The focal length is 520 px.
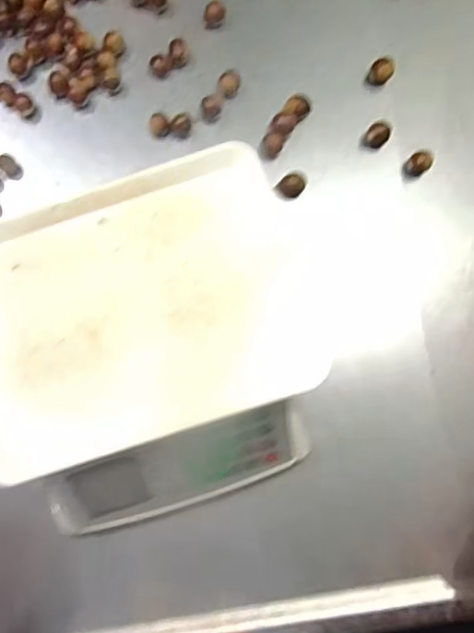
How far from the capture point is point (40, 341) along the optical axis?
405 mm

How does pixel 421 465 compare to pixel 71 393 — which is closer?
pixel 71 393

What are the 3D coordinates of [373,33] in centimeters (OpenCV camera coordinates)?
(13.1, -28.4, 57.6)

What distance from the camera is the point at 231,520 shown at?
504 millimetres

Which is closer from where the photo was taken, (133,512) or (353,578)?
(133,512)

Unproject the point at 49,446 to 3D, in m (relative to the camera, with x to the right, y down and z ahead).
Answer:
(-0.148, 0.102, 0.387)

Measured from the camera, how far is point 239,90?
55.6 centimetres

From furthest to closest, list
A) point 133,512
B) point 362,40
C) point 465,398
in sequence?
point 362,40, point 465,398, point 133,512

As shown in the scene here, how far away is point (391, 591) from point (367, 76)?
1.606 feet

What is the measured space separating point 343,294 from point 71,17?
39.4 centimetres

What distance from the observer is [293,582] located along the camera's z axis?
1.679 feet

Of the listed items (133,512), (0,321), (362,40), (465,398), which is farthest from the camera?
(362,40)

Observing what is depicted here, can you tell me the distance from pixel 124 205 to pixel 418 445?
1.143ft

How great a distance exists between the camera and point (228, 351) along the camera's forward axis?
0.423 m

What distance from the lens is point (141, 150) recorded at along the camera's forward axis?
54.9 cm

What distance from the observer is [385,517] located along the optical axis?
20.54 inches

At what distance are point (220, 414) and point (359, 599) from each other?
0.219m

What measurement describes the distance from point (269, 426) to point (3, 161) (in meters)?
0.370

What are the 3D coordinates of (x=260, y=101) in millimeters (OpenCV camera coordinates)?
(18, -217, 554)

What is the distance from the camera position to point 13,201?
20.01 inches

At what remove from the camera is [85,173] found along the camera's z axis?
21.22 inches

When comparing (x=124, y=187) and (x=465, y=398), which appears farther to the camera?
(x=465, y=398)

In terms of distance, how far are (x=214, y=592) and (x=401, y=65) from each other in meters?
0.561
